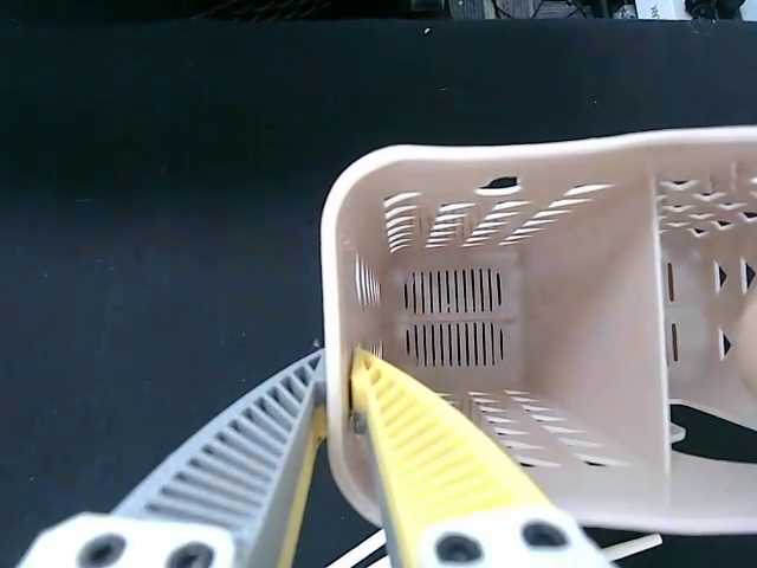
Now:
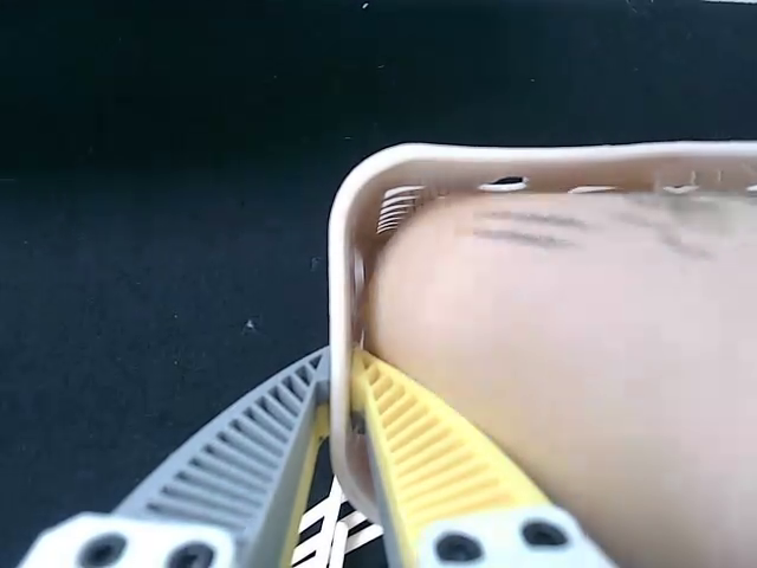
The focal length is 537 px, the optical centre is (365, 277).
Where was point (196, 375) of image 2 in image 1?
hidden
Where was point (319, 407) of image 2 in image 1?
on the gripper
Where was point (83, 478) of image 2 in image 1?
hidden
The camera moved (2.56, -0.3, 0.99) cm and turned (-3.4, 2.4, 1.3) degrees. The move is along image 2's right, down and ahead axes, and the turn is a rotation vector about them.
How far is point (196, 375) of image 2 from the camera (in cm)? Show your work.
Same point in image 1: hidden, so can't triangulate
Estimated depth: about 26.5 cm
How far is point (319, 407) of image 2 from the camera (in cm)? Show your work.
Same point in image 1: it moves with the camera, so can't triangulate
Estimated depth: about 11.1 cm
